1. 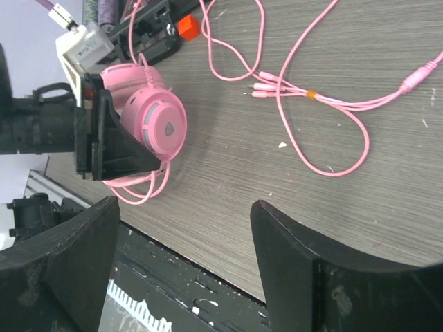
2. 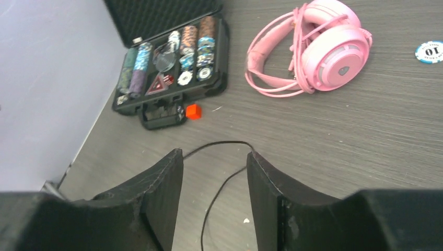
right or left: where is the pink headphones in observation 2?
Right.
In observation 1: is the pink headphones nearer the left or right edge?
Left.
